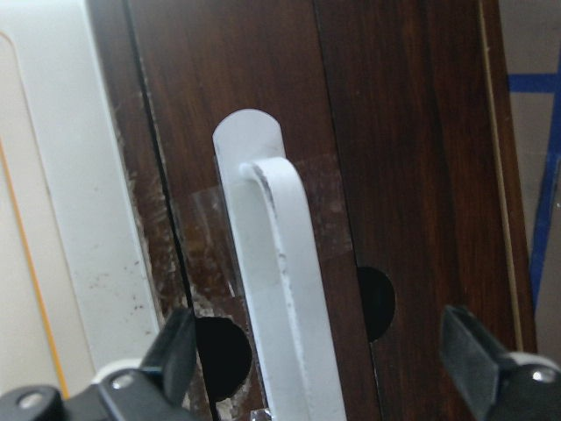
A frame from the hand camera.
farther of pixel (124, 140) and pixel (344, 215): pixel (344, 215)
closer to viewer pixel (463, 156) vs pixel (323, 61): pixel (323, 61)
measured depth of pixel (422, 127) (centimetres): 21.1
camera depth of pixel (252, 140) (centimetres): 17.2
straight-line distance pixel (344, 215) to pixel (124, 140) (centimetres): 10.2
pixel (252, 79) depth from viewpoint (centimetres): 17.6
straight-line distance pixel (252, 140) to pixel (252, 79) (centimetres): 2.7
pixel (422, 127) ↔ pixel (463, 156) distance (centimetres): 3.0
